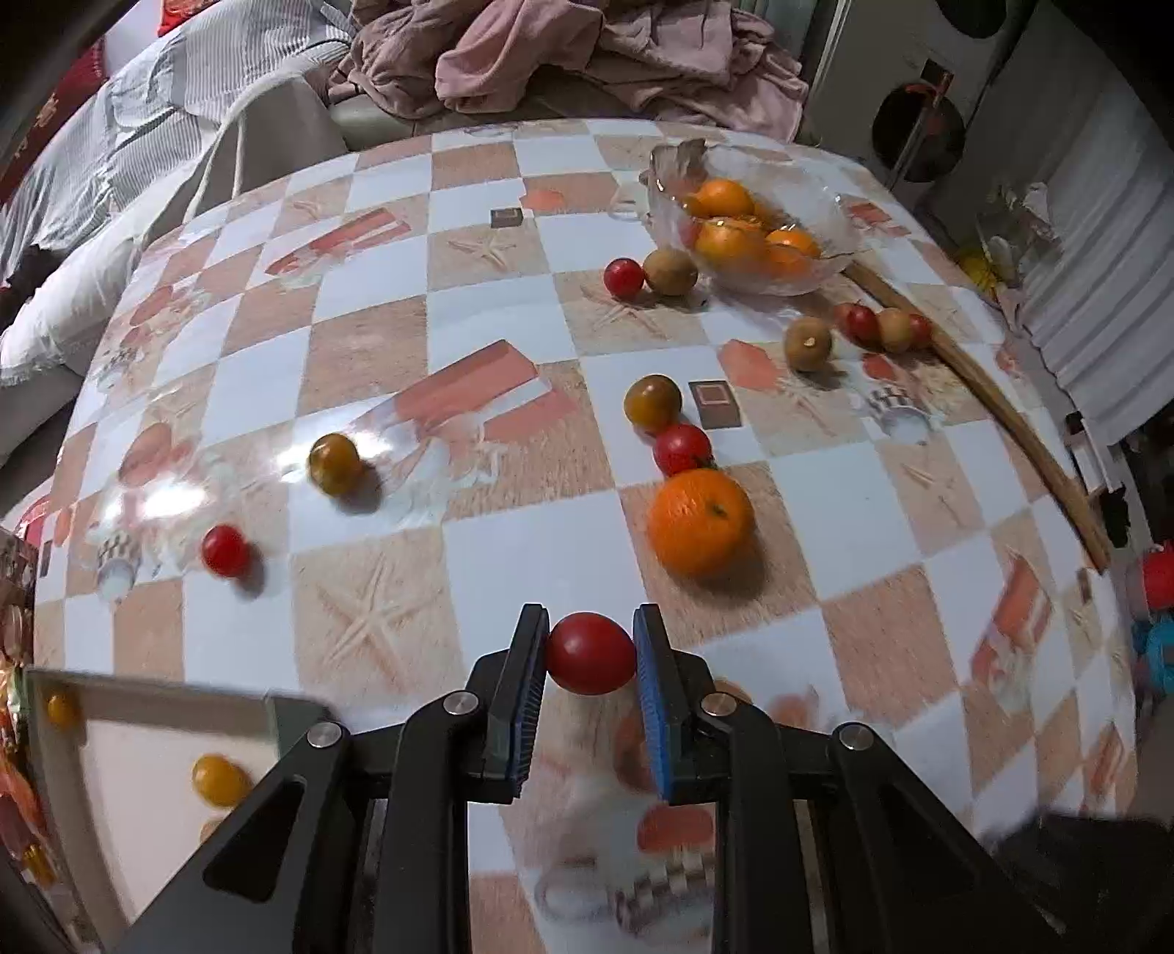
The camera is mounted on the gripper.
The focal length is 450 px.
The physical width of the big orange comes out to 0.04m.
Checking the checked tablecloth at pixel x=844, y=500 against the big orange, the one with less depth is the big orange.
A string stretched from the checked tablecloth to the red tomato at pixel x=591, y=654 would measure 0.14m.
